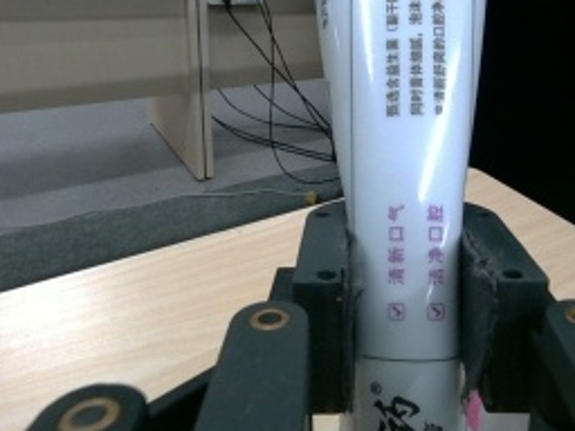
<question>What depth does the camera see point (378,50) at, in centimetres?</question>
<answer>8.8</answer>
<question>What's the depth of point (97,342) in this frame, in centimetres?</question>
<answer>33.4</answer>
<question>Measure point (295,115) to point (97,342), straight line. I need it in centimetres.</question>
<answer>192.8</answer>
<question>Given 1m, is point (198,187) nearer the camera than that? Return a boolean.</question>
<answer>False</answer>
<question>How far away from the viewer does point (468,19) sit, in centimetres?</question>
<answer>8.7</answer>
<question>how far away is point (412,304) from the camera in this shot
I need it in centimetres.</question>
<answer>9.0</answer>
